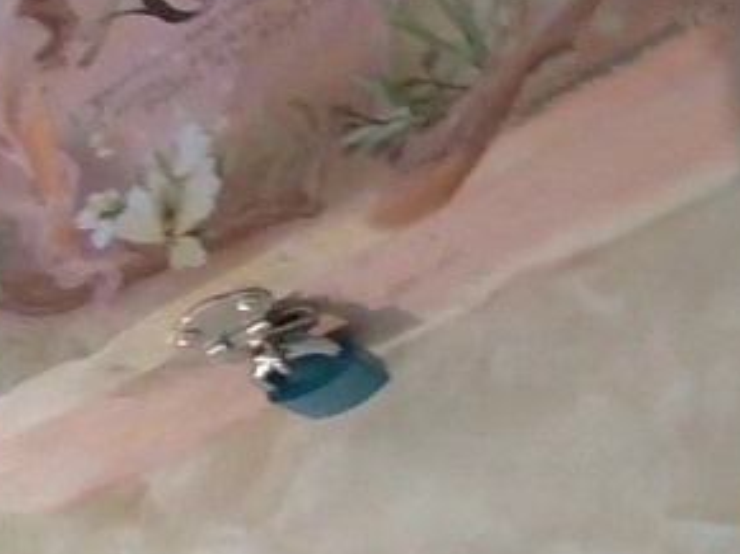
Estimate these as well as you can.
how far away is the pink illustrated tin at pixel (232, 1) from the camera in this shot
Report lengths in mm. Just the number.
218
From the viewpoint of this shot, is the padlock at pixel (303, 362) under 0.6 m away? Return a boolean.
True
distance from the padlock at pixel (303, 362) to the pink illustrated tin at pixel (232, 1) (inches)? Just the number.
3.3
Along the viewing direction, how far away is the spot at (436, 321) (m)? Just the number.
0.266
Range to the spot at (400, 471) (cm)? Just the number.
26.4
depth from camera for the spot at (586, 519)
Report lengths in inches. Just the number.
9.5
